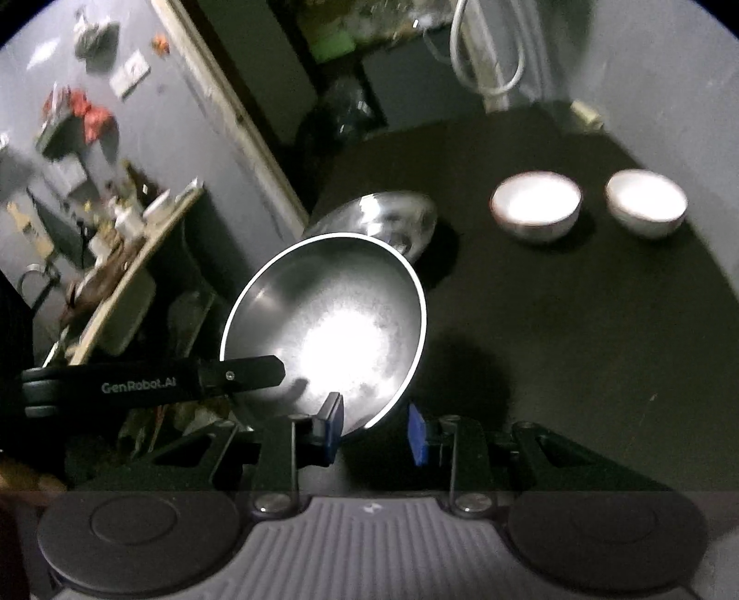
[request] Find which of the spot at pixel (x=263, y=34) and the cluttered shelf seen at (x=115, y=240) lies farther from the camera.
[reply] The spot at pixel (x=263, y=34)
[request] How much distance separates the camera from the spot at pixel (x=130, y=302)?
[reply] Around 85.8 centimeters
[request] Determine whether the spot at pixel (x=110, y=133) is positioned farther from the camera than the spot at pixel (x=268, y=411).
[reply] Yes
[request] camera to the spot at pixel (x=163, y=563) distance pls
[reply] Around 3.3 centimeters
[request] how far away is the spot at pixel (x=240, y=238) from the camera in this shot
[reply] Around 118.8 centimeters
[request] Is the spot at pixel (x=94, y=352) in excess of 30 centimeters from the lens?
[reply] Yes
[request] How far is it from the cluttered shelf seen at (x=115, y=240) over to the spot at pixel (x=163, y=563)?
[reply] Around 144.3 centimeters
